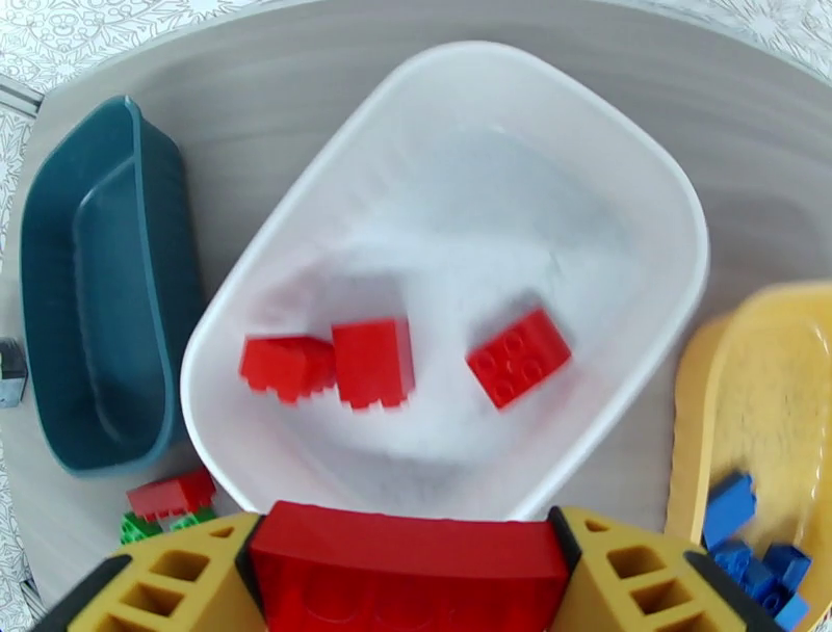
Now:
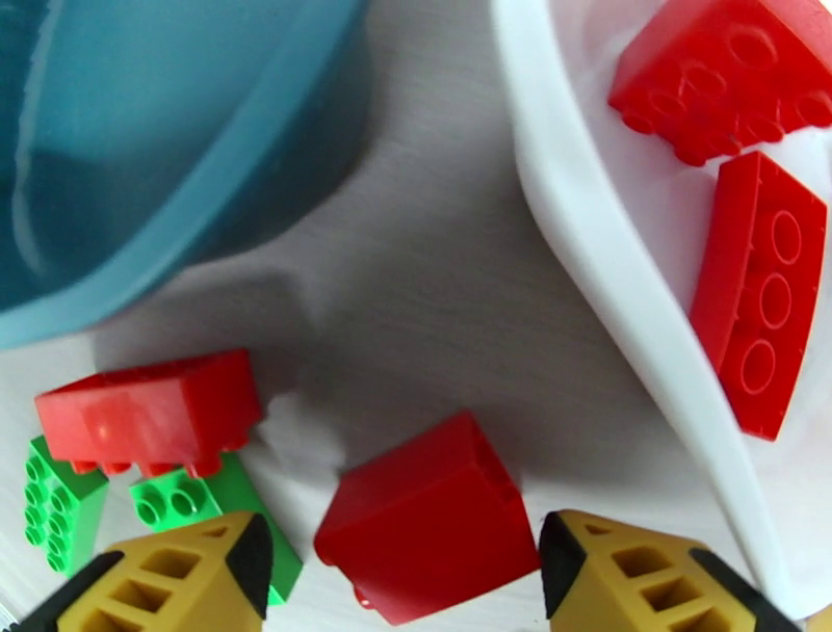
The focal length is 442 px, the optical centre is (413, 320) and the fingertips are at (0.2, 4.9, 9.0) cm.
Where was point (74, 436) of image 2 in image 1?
[144, 506]
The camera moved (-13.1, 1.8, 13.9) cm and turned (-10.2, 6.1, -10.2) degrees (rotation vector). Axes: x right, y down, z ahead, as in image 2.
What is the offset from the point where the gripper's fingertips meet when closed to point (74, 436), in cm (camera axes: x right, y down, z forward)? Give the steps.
Match in image 1: (144, 506)
Lens distortion: too large to triangulate
Depth ≈ 8.3 cm
Right of the camera ≈ -8.8 cm
Down from the camera ≈ 3.0 cm
From the fingertips = (right, down, depth) - fingertips = (-8.8, 3.0, 8.3) - (0.2, 4.9, 9.0) = (-9.0, -1.9, -0.7) cm
Between the fingers? no
